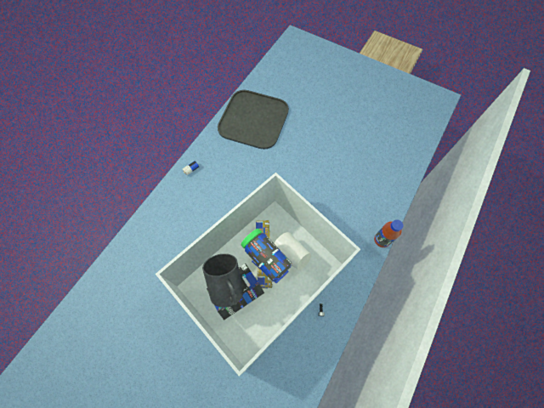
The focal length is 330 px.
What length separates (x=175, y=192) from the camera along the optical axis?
1.060 m

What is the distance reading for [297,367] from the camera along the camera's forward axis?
0.855 meters

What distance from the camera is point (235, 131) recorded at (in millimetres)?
1155

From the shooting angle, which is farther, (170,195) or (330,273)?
(170,195)

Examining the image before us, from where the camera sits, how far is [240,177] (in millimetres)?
1084

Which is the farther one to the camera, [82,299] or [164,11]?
[164,11]

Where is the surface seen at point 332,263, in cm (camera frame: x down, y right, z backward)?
(17.6, 17.8, -96.4)

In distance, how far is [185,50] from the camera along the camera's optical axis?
221.7 centimetres

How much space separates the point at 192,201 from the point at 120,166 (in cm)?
102.4

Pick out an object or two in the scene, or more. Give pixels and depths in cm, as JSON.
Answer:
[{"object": "jar", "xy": [266, 255], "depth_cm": 78.3}, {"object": "cup", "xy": [293, 250], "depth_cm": 89.3}, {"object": "mug", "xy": [224, 281], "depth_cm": 75.5}, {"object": "tray", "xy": [253, 119], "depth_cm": 117.6}]

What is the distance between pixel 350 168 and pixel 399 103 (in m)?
0.348

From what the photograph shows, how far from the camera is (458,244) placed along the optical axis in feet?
2.675

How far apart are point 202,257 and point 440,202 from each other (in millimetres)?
852

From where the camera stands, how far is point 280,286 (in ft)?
3.075

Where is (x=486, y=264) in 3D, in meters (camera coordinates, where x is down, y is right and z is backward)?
(0.302, 1.065, -1.630)

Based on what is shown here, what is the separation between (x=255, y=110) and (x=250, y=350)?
798mm

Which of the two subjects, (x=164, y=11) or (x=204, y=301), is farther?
(x=164, y=11)

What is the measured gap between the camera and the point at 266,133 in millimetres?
1152
